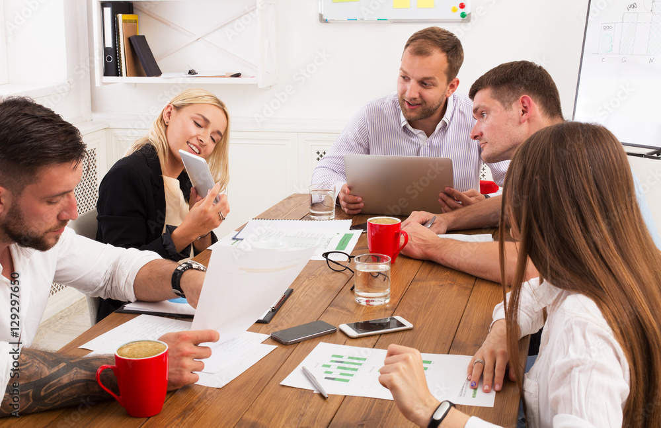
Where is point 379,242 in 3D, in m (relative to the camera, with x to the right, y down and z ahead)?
(0.13, 0.08, 1.57)

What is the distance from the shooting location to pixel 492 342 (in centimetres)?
110

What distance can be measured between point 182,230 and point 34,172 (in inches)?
27.7

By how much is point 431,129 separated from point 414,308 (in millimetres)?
1353

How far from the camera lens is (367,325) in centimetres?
120

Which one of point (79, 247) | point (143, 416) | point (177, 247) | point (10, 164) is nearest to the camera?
point (143, 416)

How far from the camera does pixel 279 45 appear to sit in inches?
129

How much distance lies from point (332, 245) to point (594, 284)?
897mm

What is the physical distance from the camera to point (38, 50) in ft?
10.4

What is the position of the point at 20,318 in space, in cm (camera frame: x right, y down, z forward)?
(-64, 21, 122)

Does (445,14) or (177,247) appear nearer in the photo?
(177,247)

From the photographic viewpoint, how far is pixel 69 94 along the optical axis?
3.29 metres

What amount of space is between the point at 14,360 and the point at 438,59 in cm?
188

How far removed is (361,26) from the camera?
318 cm

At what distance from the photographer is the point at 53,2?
3.12 meters

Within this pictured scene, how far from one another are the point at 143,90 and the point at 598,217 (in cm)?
300

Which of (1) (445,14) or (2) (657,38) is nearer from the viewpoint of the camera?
(2) (657,38)

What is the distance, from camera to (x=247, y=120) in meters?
3.39

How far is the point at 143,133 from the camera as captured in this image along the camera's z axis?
3469 millimetres

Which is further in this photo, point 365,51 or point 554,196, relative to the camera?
point 365,51

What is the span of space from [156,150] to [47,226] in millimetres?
864

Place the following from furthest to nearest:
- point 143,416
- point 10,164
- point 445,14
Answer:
point 445,14, point 10,164, point 143,416

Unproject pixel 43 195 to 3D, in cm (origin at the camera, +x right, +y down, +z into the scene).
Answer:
(-55, -4, 113)
